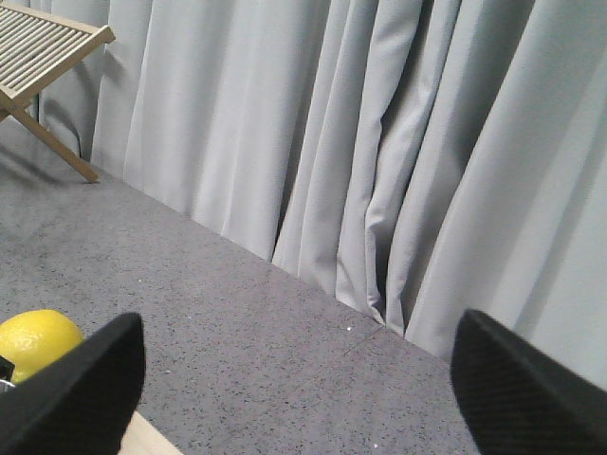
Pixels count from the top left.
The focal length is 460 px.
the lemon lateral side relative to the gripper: Left.
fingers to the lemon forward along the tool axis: 183 mm.
